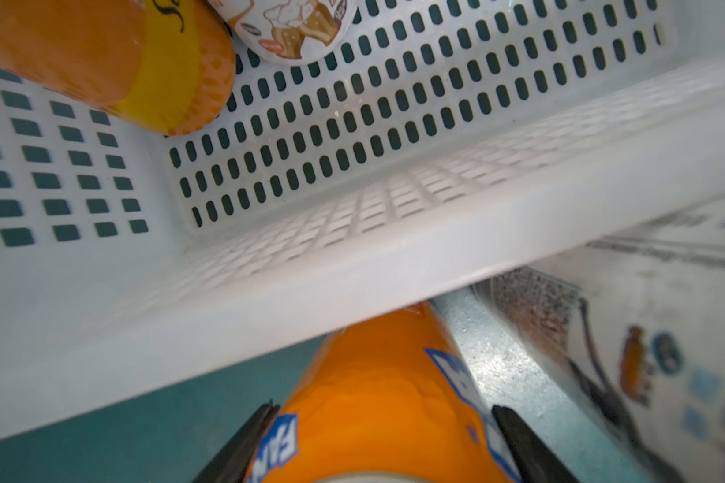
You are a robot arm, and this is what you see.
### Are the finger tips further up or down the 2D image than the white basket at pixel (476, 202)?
down

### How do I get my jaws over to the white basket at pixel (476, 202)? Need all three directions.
right by 17 millimeters, up by 71 millimeters, back by 8 millimeters

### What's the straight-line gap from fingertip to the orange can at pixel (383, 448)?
43 millimeters

